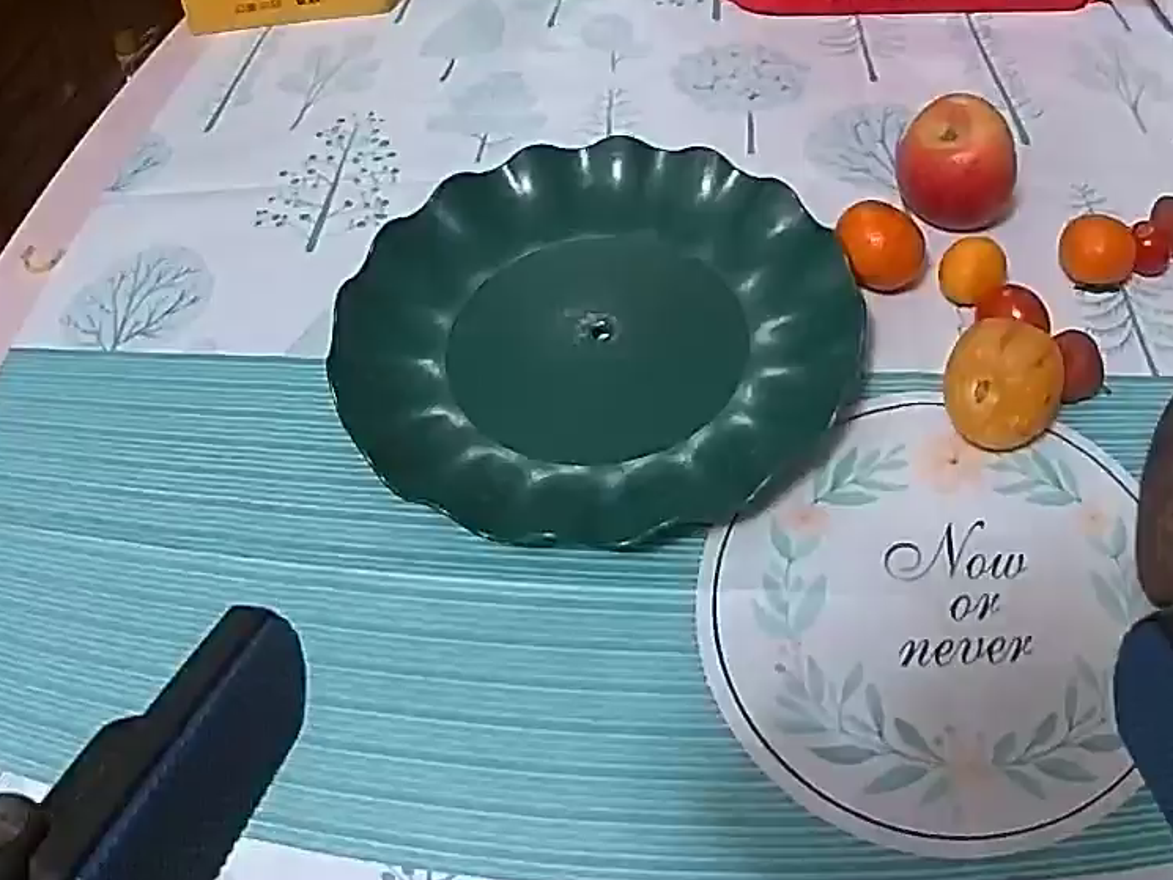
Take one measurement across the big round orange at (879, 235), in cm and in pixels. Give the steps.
True span ~ 4.5 cm
Opposite edges: (864, 201), (903, 287)
Span in the image = sqrt((903 - 864)**2 + (287 - 201)**2) = 94 px
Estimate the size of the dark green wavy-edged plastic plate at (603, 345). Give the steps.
True span ~ 24.1 cm
Opposite edges: (332, 332), (864, 351)
Span in the image = sqrt((864 - 332)**2 + (351 - 332)**2) = 532 px
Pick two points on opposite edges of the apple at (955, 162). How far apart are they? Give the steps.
True span ~ 6.2 cm
Opposite edges: (896, 162), (1016, 162)
Span in the image = 1016 - 896 = 120 px
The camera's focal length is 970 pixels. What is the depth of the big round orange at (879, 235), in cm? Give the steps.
Distance from the camera = focal length * true span / span in the image = 970 * 4.5 / 94 = 46.4 cm
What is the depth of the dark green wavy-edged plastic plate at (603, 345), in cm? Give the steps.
Distance from the camera = focal length * true span / span in the image = 970 * 24.1 / 532 = 43.9 cm
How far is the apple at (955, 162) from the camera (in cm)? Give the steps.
Distance from the camera = focal length * true span / span in the image = 970 * 6.2 / 120 = 50.1 cm
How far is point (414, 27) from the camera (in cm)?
65.7
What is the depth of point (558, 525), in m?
0.360
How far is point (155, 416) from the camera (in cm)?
42.1
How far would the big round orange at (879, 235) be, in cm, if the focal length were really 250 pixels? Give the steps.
Distance from the camera = focal length * true span / span in the image = 250 * 4.5 / 94 = 12.0 cm
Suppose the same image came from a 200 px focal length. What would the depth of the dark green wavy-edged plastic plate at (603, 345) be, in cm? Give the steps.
Distance from the camera = focal length * true span / span in the image = 200 * 24.1 / 532 = 9.1 cm
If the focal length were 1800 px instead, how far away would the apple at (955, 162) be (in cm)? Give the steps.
Distance from the camera = focal length * true span / span in the image = 1800 * 6.2 / 120 = 93.0 cm
